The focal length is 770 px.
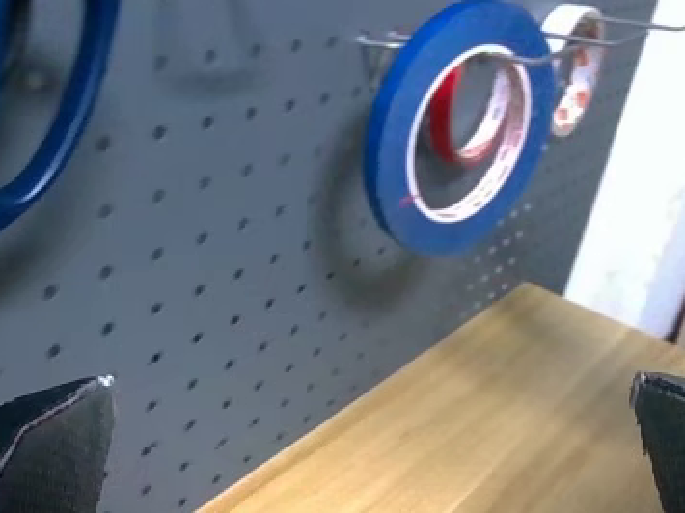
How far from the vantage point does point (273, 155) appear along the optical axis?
0.33 metres

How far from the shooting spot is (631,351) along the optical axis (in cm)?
62.5

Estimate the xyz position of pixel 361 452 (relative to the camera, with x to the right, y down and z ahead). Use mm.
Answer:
(11, 119, 453)

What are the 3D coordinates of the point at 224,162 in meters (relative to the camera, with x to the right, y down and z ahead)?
(-0.047, -0.036, 0.303)

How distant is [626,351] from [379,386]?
23.3 cm

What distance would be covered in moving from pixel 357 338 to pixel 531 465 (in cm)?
13.7

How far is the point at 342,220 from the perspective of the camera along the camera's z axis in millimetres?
390

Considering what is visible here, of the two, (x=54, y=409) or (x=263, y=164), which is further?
(x=263, y=164)

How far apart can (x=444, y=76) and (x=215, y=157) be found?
10.6cm

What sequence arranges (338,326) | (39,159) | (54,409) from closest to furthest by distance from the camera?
(54,409) → (39,159) → (338,326)

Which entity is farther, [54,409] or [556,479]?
[556,479]

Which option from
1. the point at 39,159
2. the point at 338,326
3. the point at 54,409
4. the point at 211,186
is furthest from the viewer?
the point at 338,326

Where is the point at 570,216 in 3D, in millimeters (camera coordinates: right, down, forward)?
(206, -35, 714)

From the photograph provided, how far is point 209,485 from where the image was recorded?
38.6 centimetres

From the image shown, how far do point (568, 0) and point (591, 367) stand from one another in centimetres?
26.5

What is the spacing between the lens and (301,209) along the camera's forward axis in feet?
1.17

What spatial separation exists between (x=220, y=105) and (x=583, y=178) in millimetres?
479

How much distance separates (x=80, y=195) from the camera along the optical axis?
250mm

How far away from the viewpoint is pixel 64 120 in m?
0.19

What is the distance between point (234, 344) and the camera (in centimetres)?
35.6

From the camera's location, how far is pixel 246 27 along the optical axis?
0.936 feet

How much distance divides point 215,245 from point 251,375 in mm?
88

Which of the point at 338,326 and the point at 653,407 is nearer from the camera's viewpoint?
the point at 653,407
